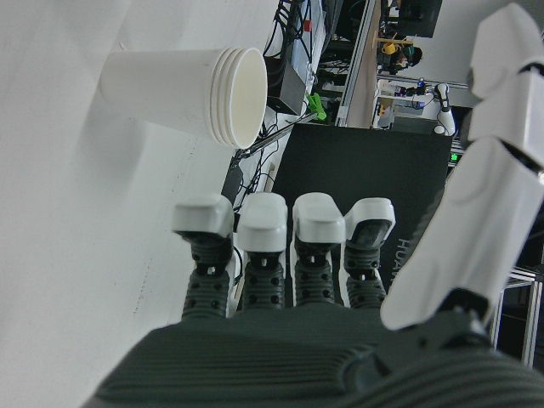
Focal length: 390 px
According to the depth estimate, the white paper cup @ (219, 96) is 11.2 inches from the camera.
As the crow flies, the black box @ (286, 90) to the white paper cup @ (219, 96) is 24.1 inches.
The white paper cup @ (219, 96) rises 4.9 inches from the work surface.
